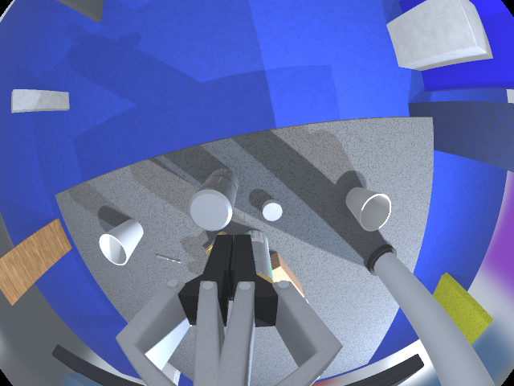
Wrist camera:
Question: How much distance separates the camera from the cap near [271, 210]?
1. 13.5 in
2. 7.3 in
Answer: 1. 13.5 in

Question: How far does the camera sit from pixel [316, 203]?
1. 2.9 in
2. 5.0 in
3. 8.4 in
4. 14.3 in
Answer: 4. 14.3 in

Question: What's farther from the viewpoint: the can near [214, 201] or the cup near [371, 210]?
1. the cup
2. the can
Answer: 1. the cup

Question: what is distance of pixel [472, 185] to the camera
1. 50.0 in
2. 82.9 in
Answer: 1. 50.0 in

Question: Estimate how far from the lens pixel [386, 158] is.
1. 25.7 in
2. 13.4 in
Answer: 2. 13.4 in

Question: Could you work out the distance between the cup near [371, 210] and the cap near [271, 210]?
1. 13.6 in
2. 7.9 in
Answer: 2. 7.9 in

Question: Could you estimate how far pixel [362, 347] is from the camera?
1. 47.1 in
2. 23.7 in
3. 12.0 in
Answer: 2. 23.7 in

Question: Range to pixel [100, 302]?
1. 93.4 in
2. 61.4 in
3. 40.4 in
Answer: 2. 61.4 in

